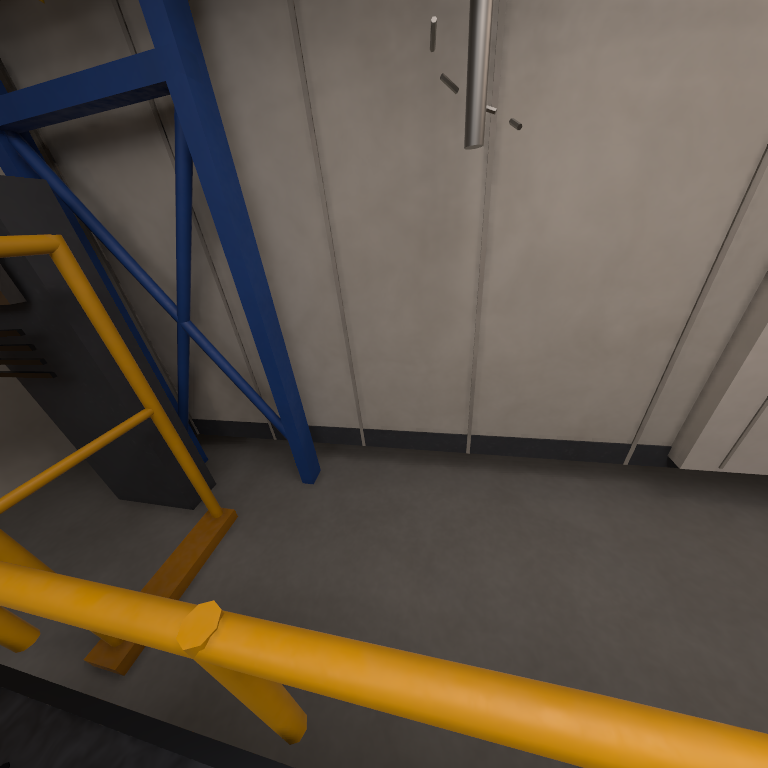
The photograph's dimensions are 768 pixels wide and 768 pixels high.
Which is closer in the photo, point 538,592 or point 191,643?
point 191,643

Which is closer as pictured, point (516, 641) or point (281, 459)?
point (516, 641)

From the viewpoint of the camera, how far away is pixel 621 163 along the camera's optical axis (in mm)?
1140

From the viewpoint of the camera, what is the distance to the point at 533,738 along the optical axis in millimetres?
277

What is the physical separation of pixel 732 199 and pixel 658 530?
1758 mm

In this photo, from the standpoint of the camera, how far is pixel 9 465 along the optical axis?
2365 mm

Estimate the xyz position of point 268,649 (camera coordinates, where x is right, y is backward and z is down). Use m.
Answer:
(-0.148, -0.354, 0.340)

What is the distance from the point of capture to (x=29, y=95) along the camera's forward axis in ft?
4.072

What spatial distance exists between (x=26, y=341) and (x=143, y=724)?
2.007m

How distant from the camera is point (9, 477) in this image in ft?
7.763

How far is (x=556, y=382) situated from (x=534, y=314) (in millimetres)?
458

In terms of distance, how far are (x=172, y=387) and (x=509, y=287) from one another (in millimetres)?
2641

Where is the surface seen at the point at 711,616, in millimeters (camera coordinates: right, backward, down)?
(1566, -1321, 1112)

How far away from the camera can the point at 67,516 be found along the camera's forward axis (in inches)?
86.19

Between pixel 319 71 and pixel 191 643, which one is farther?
pixel 319 71

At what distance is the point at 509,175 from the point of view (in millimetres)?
1228

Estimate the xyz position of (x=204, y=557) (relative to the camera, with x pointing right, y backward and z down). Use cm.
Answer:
(-114.4, -176.2, 110.6)

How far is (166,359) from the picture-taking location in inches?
86.30

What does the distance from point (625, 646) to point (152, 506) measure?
3096mm

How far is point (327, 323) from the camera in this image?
1.761m

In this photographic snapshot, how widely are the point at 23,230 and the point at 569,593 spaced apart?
317.0cm

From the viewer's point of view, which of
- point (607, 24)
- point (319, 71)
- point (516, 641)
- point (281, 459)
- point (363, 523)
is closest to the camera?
point (607, 24)

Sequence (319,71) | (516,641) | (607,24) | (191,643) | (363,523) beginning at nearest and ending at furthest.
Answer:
(191,643), (607,24), (319,71), (516,641), (363,523)
